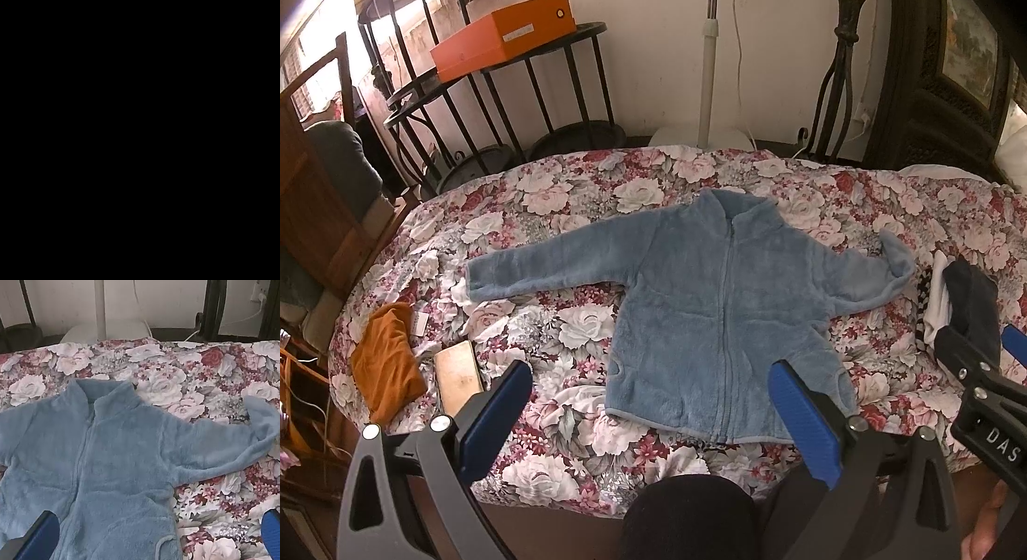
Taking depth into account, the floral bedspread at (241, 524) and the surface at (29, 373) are 611 millimeters apart.
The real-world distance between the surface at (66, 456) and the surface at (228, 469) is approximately 318 millimeters.
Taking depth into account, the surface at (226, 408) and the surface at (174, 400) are 118 millimeters apart.
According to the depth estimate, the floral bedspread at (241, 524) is 372 millimeters from the camera.
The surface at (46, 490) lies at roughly 448 millimeters from the camera.
